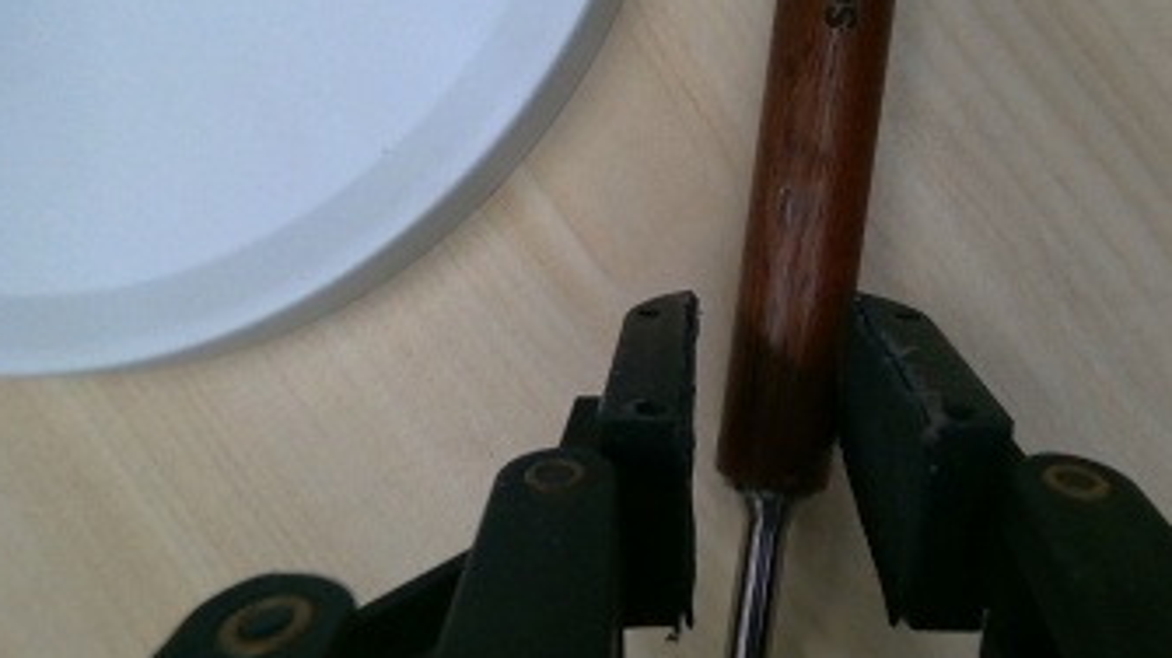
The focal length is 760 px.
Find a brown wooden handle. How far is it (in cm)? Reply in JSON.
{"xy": [802, 323], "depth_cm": 9.1}
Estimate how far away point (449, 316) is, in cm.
13.1
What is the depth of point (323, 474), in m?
0.13
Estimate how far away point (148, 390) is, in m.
0.13
